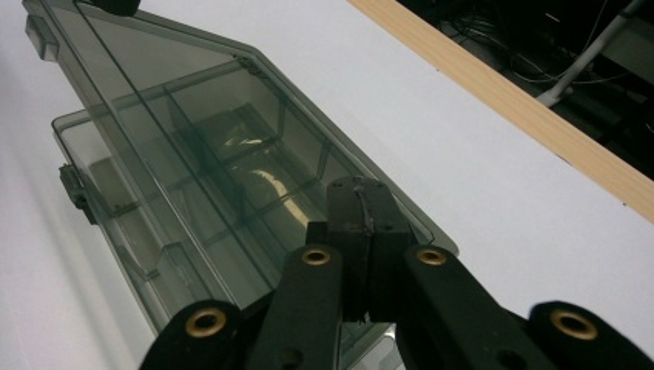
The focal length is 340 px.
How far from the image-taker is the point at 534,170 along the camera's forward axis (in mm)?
282

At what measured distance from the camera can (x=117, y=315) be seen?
0.175m

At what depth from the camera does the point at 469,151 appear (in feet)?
0.932

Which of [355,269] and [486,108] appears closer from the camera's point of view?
[355,269]

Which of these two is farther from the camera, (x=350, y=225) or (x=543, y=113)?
(x=543, y=113)

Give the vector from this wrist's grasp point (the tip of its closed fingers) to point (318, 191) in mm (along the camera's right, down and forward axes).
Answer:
(-14, -1, 124)

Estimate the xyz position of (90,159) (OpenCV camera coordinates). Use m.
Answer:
(-0.155, -0.016, 0.218)

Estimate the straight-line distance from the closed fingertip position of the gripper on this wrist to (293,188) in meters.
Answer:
0.127

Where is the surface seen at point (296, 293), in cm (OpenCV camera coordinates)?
(-0.5, 2.0, 6.1)

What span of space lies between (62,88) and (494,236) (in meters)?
0.342

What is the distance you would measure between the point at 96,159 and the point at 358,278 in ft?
0.715

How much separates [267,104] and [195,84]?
0.053 m

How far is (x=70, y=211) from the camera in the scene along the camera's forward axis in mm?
202

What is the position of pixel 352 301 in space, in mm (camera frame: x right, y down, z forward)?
(6, 28, 81)

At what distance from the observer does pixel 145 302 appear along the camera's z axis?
0.480 feet

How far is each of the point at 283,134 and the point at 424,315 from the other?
212 mm

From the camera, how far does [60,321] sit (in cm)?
16.9

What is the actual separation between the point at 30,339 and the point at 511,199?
311 millimetres

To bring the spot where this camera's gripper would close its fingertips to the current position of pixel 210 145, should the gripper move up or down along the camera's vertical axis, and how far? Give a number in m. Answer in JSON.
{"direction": "up", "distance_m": 0.035}

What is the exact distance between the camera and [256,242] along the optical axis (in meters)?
0.208

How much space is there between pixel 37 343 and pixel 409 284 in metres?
0.192

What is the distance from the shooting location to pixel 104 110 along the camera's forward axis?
0.162 metres

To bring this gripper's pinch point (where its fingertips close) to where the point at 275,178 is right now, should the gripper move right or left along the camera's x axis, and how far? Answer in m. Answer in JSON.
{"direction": "left", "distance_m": 0.045}

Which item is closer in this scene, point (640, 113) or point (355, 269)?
point (355, 269)

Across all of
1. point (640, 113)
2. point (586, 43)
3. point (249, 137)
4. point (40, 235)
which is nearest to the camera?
point (40, 235)

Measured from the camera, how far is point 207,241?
204mm

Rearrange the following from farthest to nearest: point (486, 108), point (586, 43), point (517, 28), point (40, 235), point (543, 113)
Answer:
point (517, 28) → point (586, 43) → point (543, 113) → point (486, 108) → point (40, 235)
